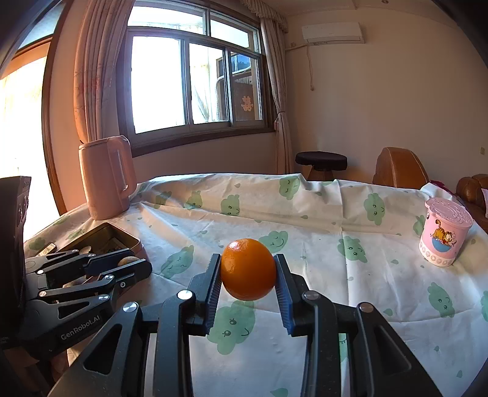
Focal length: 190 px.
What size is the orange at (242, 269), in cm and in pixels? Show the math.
Real size: about 3.2 cm
Endpoints: (220, 269), (275, 269)
Size in the image = 275 - 220 = 55 px
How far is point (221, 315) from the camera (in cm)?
17.3
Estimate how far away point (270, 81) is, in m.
1.928
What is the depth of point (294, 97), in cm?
214.1
